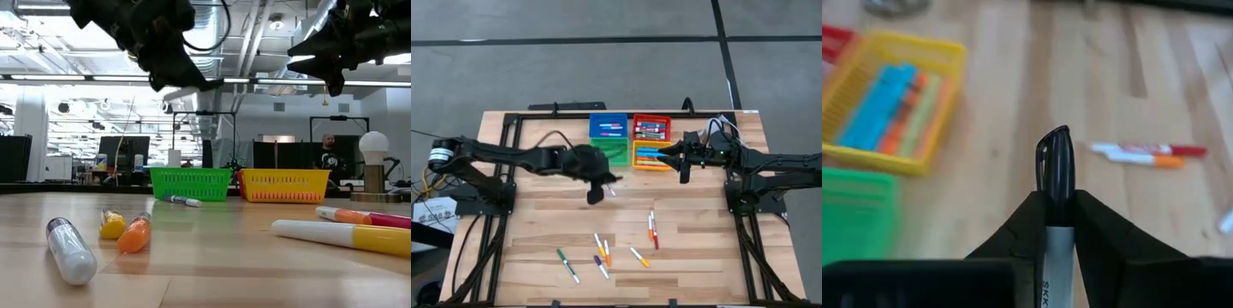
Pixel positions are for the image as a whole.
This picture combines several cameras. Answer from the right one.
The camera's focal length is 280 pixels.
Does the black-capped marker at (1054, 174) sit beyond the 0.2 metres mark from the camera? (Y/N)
N
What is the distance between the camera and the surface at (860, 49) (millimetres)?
297 millimetres
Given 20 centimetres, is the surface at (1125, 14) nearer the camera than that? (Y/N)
N
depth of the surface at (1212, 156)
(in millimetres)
320 millimetres
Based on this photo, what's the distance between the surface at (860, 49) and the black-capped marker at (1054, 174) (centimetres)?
29.5 centimetres
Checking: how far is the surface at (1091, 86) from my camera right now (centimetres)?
36.6 centimetres
